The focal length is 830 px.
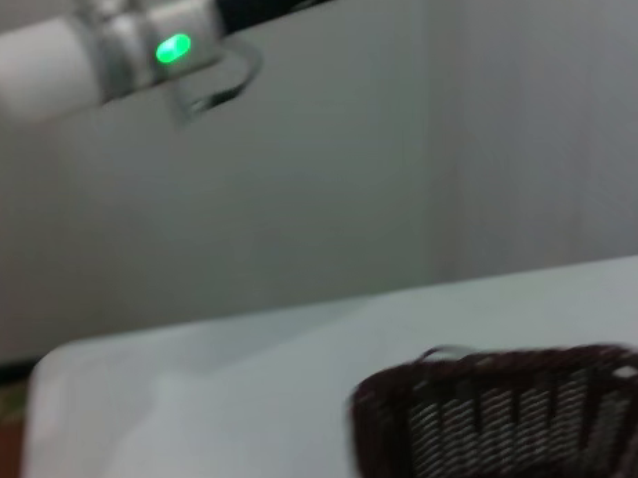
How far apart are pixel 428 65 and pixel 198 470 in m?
0.668

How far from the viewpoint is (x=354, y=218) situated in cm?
114.2

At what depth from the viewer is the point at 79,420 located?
1.915 feet

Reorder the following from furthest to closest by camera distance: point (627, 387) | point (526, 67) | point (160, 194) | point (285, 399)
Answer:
1. point (160, 194)
2. point (526, 67)
3. point (285, 399)
4. point (627, 387)

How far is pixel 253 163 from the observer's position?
1079 millimetres

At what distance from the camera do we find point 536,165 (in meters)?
0.930

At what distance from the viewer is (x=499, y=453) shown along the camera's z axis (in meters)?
0.504

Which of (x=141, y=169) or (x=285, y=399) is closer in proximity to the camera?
(x=285, y=399)

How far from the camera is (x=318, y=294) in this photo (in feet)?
3.961

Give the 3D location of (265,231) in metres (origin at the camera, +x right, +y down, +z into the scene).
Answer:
(-0.072, -0.010, 1.138)

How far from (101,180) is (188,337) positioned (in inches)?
18.60

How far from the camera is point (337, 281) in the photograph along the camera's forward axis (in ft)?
3.928

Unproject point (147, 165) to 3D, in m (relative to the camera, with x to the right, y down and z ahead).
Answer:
(-0.214, -0.093, 1.066)

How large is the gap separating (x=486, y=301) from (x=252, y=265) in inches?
21.17

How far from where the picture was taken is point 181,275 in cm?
116.5

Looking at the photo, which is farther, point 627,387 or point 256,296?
point 256,296

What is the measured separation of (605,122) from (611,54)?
68mm

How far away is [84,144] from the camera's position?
3.418ft

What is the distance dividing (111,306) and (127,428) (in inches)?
24.79

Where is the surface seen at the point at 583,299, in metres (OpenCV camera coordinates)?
(0.219, 0.050, 0.681)

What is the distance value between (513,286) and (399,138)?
0.423m

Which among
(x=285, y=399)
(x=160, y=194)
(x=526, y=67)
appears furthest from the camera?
(x=160, y=194)

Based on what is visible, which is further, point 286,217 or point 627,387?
point 286,217
